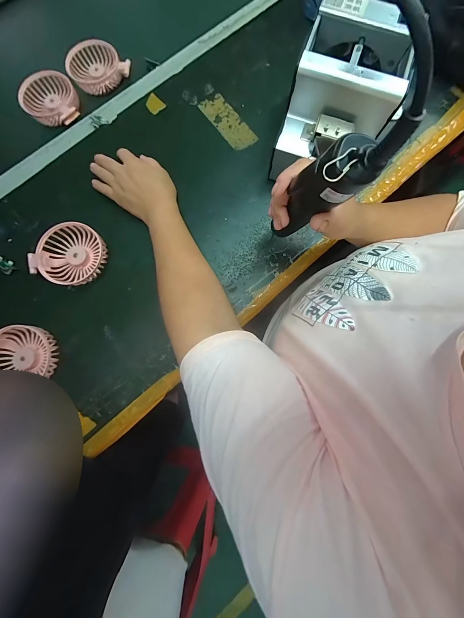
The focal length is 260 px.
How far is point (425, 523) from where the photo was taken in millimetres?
140

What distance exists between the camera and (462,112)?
392 mm

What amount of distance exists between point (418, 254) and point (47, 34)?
2.902 feet

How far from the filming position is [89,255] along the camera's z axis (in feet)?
1.288

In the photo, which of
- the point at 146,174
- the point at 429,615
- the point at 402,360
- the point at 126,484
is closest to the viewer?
the point at 429,615

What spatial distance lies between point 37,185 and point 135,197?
16.8cm

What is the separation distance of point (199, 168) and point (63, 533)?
0.709m

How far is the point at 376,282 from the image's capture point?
0.883 ft

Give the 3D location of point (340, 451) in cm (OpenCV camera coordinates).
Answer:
(7.0, 8.6, 17.5)

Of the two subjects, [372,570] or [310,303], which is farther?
[310,303]

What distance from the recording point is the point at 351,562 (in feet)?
0.468

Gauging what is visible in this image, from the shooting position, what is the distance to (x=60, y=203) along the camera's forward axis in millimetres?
396

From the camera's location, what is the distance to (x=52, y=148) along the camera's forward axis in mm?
413

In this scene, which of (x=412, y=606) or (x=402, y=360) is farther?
(x=402, y=360)

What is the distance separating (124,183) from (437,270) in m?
0.401

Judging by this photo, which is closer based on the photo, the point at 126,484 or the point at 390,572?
the point at 390,572

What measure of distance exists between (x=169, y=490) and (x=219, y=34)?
35.00 inches

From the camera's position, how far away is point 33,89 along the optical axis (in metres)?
0.415

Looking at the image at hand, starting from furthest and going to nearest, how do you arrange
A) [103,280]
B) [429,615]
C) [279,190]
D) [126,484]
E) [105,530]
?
1. [126,484]
2. [105,530]
3. [103,280]
4. [279,190]
5. [429,615]

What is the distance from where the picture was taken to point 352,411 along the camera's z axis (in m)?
0.192

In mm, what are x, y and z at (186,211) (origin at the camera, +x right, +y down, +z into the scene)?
(-69, -158, 398)

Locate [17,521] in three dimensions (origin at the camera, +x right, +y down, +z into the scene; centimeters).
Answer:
(-21.4, 20.7, 30.6)

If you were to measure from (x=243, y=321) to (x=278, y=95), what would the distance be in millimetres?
382
